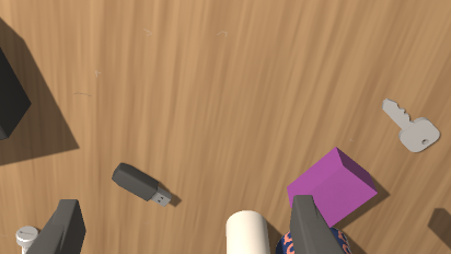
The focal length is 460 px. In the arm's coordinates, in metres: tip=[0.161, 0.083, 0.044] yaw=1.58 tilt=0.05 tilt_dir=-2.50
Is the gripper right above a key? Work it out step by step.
Key: at (412, 128)
Going straight down, the gripper lands at: (200, 49)
Error right in the picture ~ 0.126 m
Error up in the picture ~ -0.050 m
Picture right, in the arm's axes = (cos(yaw), sin(yaw)) = (cos(1.58), sin(1.58)) = (-0.009, 1.000)
Picture up, in the arm's axes = (-sin(yaw), cos(yaw)) = (-1.000, -0.009)
Move = error right * picture right + error up * picture up = 0.126 * (-0.009, 1.000) + (-0.050) * (-1.000, -0.009) = (0.049, 0.126) m
Goal = tip + move = (0.161, 0.083) + (0.049, 0.126) = (0.210, 0.209) m
Length of the move = sqrt(0.049**2 + 0.126**2) = 0.135 m
Lined up (within 0.02 m)? 0.135 >= 0.02, so no
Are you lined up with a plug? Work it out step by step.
Plug: at (140, 184)
Going straight down, the gripper lands at: (200, 49)
Error right in the picture ~ -0.040 m
Error up in the picture ~ -0.086 m
Picture right, in the arm's axes = (cos(yaw), sin(yaw)) = (cos(1.58), sin(1.58)) = (-0.009, 1.000)
Picture up, in the arm's axes = (-sin(yaw), cos(yaw)) = (-1.000, -0.009)
Move = error right * picture right + error up * picture up = -0.040 * (-0.009, 1.000) + (-0.086) * (-1.000, -0.009) = (0.086, -0.039) m
Goal = tip + move = (0.161, 0.083) + (0.086, -0.039) = (0.247, 0.044) m
Length of the move = sqrt(0.086**2 + (-0.039)**2) = 0.094 m
Lined up (within 0.02 m)? 0.094 >= 0.02, so no
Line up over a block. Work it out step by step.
Block: at (334, 186)
Going straight down, the gripper lands at: (200, 49)
Error right in the picture ~ 0.080 m
Error up in the picture ~ -0.081 m
Picture right, in the arm's axes = (cos(yaw), sin(yaw)) = (cos(1.58), sin(1.58)) = (-0.009, 1.000)
Picture up, in the arm's axes = (-sin(yaw), cos(yaw)) = (-1.000, -0.009)
Move = error right * picture right + error up * picture up = 0.080 * (-0.009, 1.000) + (-0.081) * (-1.000, -0.009) = (0.080, 0.081) m
Goal = tip + move = (0.161, 0.083) + (0.080, 0.081) = (0.241, 0.164) m
Length of the move = sqrt(0.080**2 + 0.081**2) = 0.114 m
Lined up before the move (within 0.02 m)? 0.114 >= 0.02, so no
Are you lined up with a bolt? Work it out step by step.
Bolt: at (26, 238)
Going straight down, the gripper lands at: (200, 49)
Error right in the picture ~ -0.126 m
Error up in the picture ~ -0.133 m
Picture right, in the arm's axes = (cos(yaw), sin(yaw)) = (cos(1.58), sin(1.58)) = (-0.009, 1.000)
Picture up, in the arm's axes = (-sin(yaw), cos(yaw)) = (-1.000, -0.009)
Move = error right * picture right + error up * picture up = -0.126 * (-0.009, 1.000) + (-0.133) * (-1.000, -0.009) = (0.134, -0.125) m
Goal = tip + move = (0.161, 0.083) + (0.134, -0.125) = (0.295, -0.042) m
Length of the move = sqrt(0.134**2 + (-0.125)**2) = 0.183 m
Lined up (within 0.02 m)? 0.183 >= 0.02, so no
